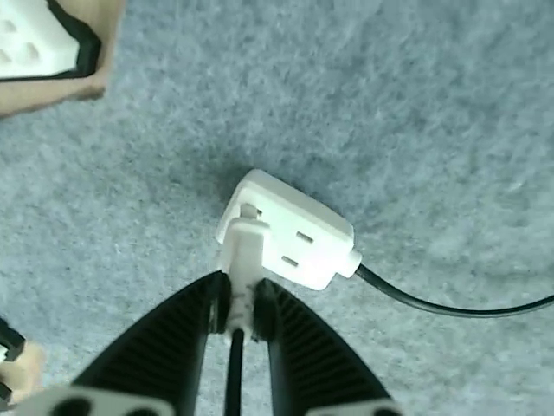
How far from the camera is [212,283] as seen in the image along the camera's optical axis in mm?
115

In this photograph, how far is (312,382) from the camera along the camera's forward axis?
8.5 cm

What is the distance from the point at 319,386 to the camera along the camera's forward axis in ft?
0.276

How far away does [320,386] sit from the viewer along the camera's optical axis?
8.4cm

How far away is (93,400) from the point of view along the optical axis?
7.2 centimetres

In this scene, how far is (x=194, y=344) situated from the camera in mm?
93

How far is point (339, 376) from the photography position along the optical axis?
8.7 cm

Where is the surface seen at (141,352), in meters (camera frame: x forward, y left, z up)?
(0.087, 0.032, -0.032)

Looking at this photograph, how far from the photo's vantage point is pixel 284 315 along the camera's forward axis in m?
0.108

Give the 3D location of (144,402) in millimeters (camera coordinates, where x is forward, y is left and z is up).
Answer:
(76, 27, -37)

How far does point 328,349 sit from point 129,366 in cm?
4.5

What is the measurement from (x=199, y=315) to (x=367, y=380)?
4.4 cm

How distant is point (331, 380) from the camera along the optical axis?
0.085m

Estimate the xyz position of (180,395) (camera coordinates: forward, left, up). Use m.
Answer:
(0.080, 0.022, -0.038)
